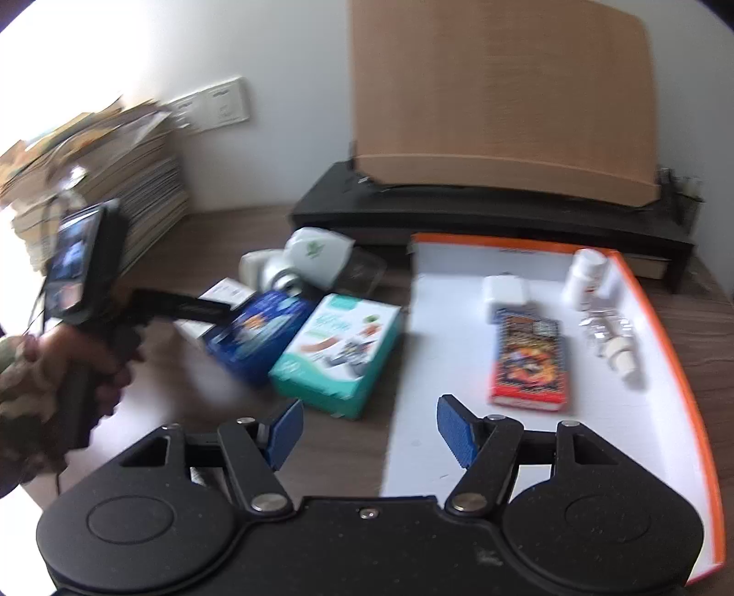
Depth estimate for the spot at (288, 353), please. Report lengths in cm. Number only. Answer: 27.0
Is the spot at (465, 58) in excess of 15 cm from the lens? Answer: yes
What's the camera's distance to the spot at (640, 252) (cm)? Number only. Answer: 31.8
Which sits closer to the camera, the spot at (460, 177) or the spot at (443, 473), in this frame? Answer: spot at (443, 473)
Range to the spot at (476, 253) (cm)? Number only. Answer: 34.6
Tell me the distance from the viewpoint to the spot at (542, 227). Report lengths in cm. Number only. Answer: 31.4
